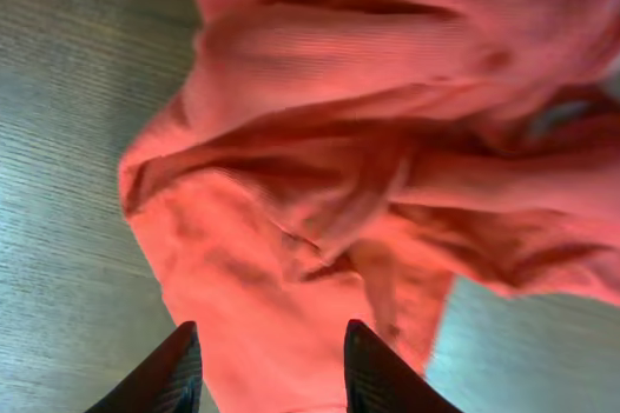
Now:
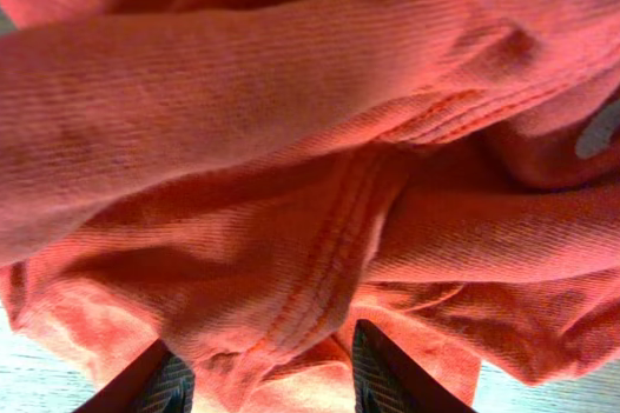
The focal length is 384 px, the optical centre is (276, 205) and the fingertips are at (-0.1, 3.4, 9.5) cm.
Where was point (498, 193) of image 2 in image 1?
[476, 156]
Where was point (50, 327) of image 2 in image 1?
[158, 216]
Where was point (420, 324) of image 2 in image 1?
[417, 245]
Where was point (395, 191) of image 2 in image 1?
[416, 148]
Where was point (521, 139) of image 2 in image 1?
[492, 122]
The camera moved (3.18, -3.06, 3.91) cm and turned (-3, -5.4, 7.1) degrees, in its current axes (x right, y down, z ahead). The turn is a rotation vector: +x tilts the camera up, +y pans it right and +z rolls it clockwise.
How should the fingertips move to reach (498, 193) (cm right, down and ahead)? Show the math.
Same point in image 1: (476, 156)
Lens distortion: small
Without the rotation = (476, 156) rotated by (3, 5.4, -7.1) degrees = (517, 104)
Shift in y = 104 − 193 = -89 px
Pixels from centre = 104 − 205 = -101 px
Depth = (focal length × move down − pixels from centre × move ahead) ÷ shift = (384 × (-3.06) − (-101) × 3.91) ÷ (-89) = (-1175.04 − (-394.91)) ÷ (-89) = -780.13 ÷ (-89) = 8.8 cm
Right of the camera = (x − centre x) × depth ÷ focal length = (498 − 276) × 8.8 ÷ 384 = 5.1 cm
Down from the camera = (y − centre y) × depth ÷ focal length = (193 − 205) × 8.8 ÷ 384 = -0.3 cm
From the fingertips = (right, down, depth) − fingertips = (5.1, -0.3, 8.8) − (-0.1, 3.4, 9.5) = (5.2, -3.7, -0.7) cm
Between the fingers? no
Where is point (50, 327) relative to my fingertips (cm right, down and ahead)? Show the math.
Same point in image 1: (158, 216)
Lens distortion: small
Without the rotation = (158, 216) rotated by (3, 5.4, -7.1) degrees = (198, 208)
Shift in x = 198 − 50 = 148 px
Pixels from centre = 198 − 276 = -78 px
Depth = (focal length × move right − pixels from centre × move ahead) ÷ shift = (384 × 3.18 − (-78) × 3.91) ÷ 148 = (1221.12 − (-304.98)) ÷ 148 = 1526.1 ÷ 148 = 10.3 cm
Right of the camera = (x − centre x) × depth ÷ focal length = (50 − 276) × 10.3 ÷ 384 = -6.1 cm
Down from the camera = (y − centre y) × depth ÷ focal length = (327 − 205) × 10.3 ÷ 384 = 3.3 cm
From the fingertips = (right, down, depth) − fingertips = (-6.1, 3.3, 10.3) − (-0.1, 3.4, 9.5) = (-6.0, -0.1, 0.8) cm
Between the fingers? no
